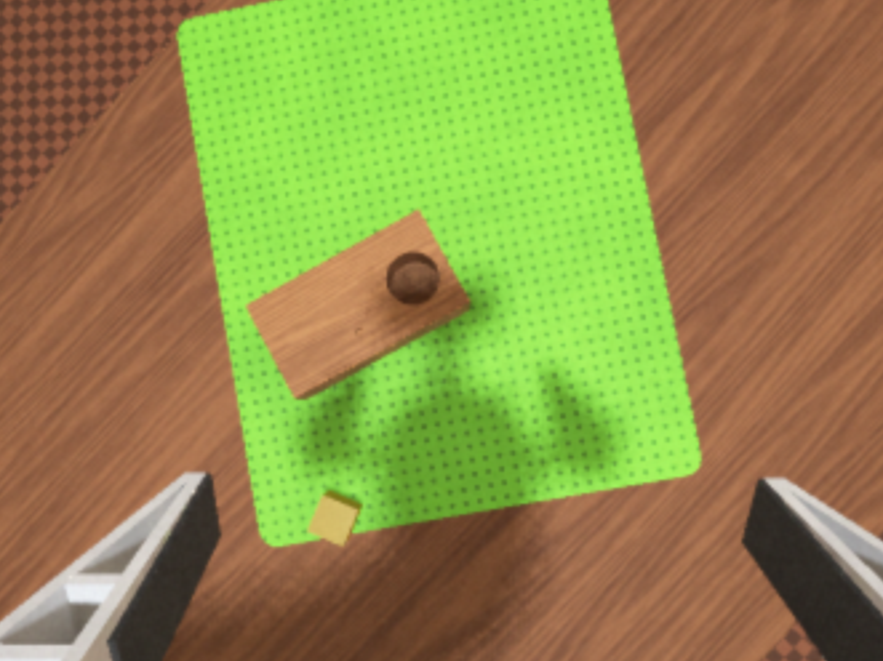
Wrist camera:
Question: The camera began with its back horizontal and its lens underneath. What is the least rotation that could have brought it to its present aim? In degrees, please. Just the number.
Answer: 8

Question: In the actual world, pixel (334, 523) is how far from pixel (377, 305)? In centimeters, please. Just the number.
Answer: 12.8

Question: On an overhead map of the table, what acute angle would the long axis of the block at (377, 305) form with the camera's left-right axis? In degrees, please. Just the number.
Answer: 29

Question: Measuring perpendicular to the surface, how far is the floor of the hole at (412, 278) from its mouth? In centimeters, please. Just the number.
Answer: 2.6

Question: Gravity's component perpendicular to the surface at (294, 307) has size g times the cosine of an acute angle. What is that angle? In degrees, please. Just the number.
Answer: 0

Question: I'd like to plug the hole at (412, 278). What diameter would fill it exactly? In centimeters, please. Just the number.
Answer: 3.1

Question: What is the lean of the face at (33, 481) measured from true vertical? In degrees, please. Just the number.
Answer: 90

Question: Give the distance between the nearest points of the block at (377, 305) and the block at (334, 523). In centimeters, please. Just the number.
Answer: 5.7

